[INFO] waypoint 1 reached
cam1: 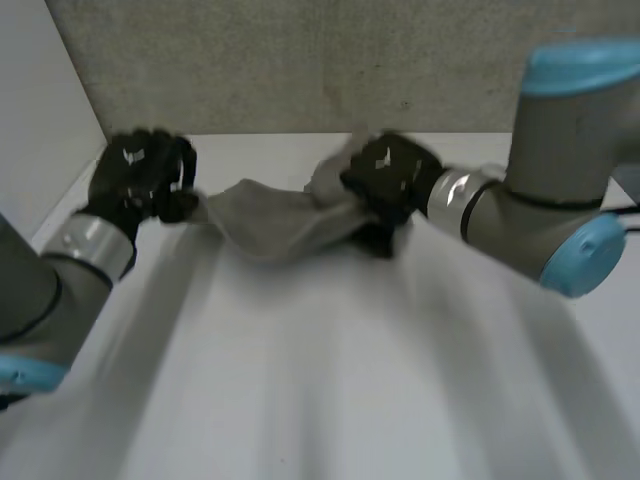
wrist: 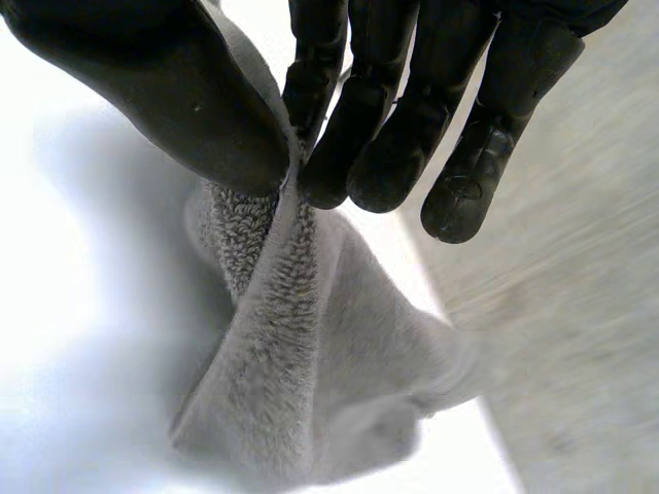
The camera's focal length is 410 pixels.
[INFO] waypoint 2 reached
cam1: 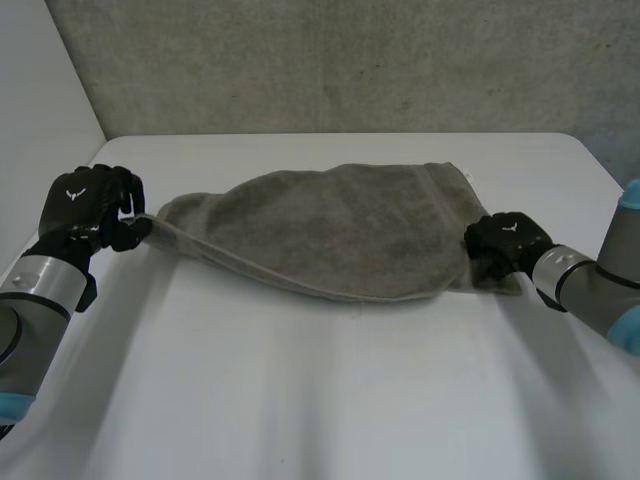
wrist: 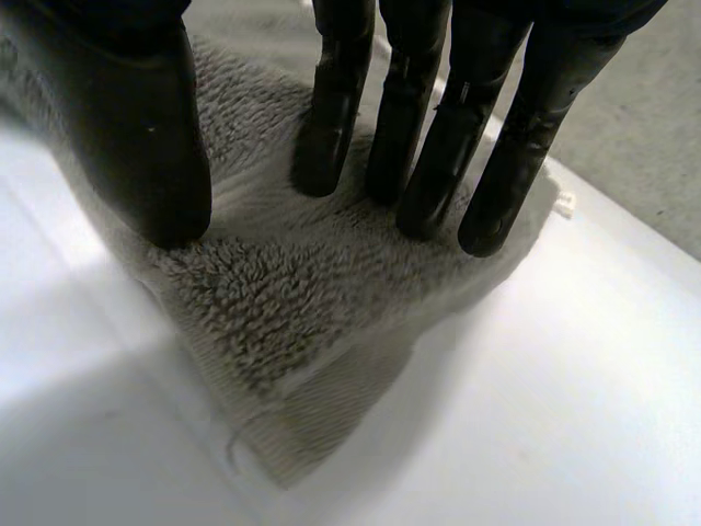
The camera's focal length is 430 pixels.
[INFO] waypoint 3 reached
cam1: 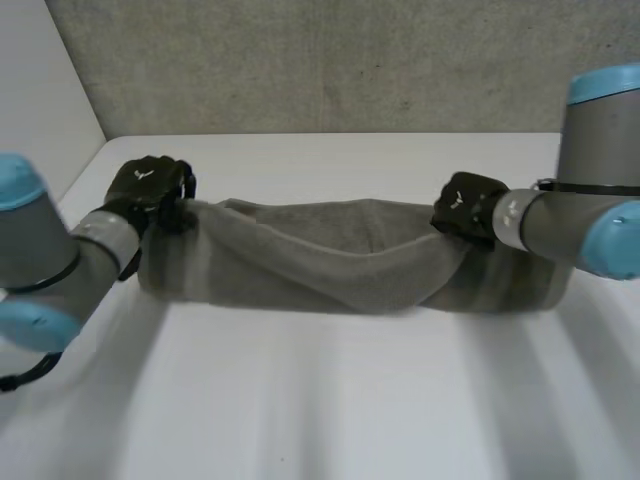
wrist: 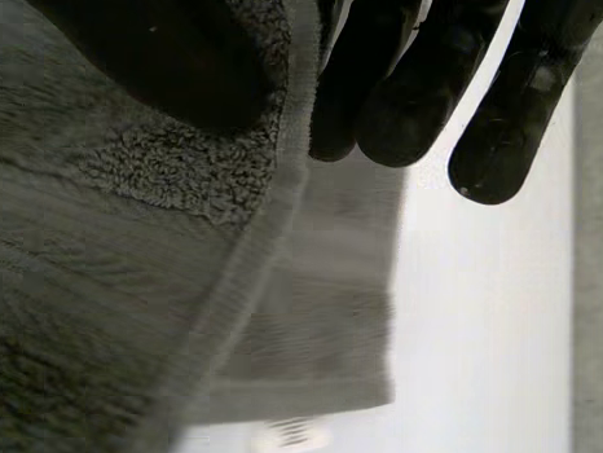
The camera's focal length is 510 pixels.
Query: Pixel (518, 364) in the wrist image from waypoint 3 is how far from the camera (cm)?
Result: 47.1 centimetres
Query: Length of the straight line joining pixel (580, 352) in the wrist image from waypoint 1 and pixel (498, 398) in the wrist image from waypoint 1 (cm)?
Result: 12.4 centimetres
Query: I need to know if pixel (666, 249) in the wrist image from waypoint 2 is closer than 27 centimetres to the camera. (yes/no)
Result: No
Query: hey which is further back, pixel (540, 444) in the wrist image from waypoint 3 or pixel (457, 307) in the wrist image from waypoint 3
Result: Pixel (540, 444) in the wrist image from waypoint 3
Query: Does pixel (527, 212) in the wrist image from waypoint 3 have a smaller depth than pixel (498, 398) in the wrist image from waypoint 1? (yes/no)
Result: Yes
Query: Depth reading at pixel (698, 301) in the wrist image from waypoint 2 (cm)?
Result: 38.9 centimetres
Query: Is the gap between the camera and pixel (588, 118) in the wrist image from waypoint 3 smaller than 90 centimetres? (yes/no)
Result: Yes
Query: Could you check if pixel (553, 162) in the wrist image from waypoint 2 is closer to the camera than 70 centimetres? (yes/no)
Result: Yes
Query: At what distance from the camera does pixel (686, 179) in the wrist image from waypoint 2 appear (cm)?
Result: 46.3 centimetres
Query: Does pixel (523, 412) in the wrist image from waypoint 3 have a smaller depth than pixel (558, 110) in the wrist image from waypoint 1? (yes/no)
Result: Yes
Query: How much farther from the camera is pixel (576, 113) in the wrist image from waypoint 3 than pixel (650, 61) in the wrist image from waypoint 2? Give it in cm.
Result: 9.7 centimetres
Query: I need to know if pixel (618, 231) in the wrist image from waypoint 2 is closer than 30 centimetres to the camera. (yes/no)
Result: No
